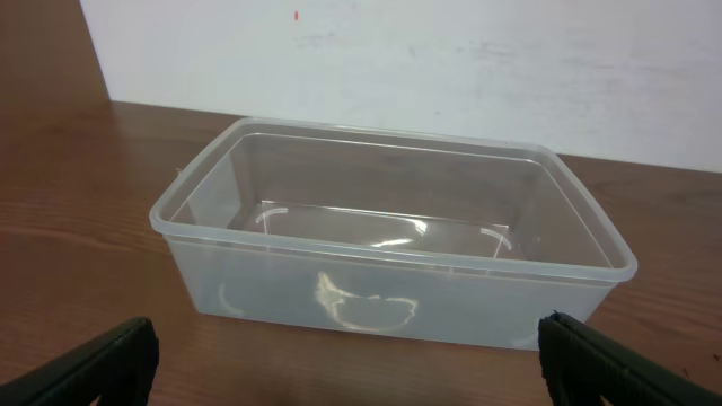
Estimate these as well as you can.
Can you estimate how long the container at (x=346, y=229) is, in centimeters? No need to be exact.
31cm.
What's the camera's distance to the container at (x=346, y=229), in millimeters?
400mm.
